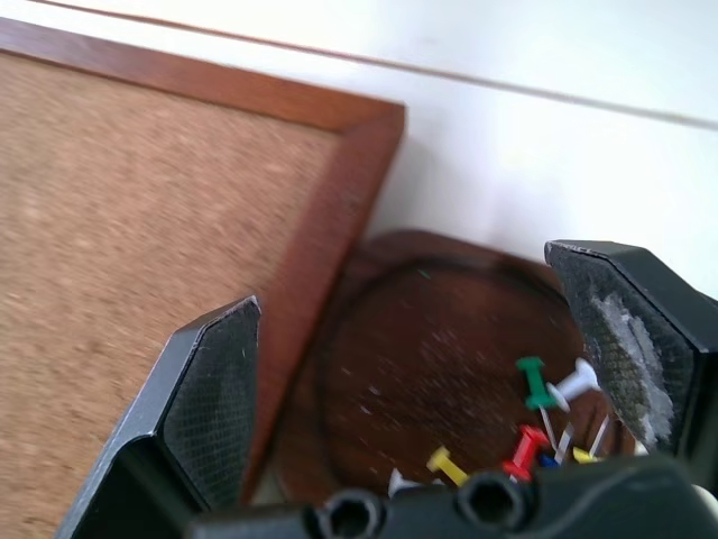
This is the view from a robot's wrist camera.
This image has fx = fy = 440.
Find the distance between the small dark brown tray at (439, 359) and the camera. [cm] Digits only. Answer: 13.5
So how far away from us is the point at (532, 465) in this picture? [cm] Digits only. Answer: 12.3
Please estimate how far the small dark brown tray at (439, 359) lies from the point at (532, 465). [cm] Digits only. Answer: 3.8
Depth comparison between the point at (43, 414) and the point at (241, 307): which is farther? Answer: point at (43, 414)
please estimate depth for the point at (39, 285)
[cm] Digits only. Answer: 14.3
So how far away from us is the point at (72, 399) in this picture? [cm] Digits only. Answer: 12.9
